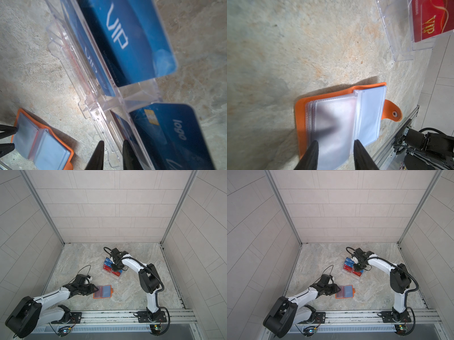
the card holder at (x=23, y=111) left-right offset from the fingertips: Left 7 inches.
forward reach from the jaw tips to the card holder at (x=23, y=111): 4 inches.
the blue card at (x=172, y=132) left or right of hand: Right.
